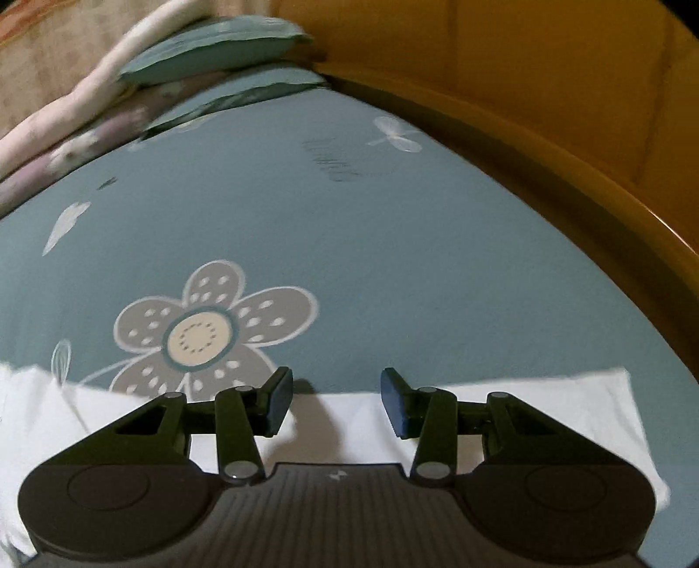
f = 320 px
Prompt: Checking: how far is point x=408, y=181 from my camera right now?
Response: 29.3 cm.

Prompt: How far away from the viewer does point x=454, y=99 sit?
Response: 29.5 cm.

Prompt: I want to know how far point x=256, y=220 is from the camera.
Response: 27.6 cm.

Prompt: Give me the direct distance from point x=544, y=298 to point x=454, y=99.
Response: 24.6 cm.

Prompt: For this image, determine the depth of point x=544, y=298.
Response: 18.5 cm.

